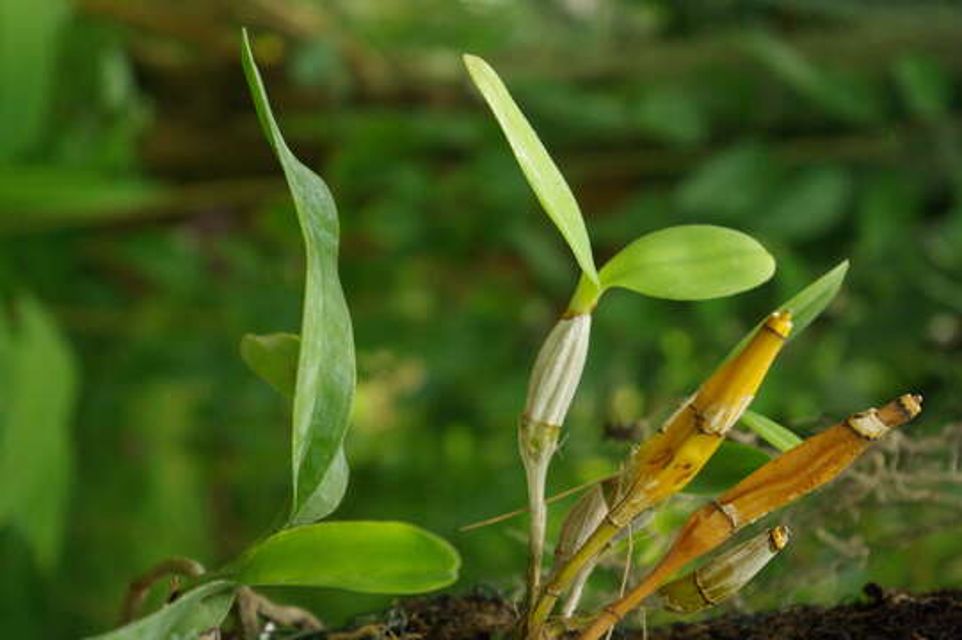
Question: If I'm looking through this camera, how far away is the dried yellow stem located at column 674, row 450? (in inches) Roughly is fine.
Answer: 13

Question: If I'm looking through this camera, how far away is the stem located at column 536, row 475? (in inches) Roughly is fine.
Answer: 13

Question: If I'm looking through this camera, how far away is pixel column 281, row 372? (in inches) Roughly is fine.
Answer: 14

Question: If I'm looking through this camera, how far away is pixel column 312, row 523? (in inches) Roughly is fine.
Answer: 13

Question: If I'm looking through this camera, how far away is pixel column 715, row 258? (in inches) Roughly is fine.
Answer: 13

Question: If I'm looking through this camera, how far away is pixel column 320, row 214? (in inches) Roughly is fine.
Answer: 13

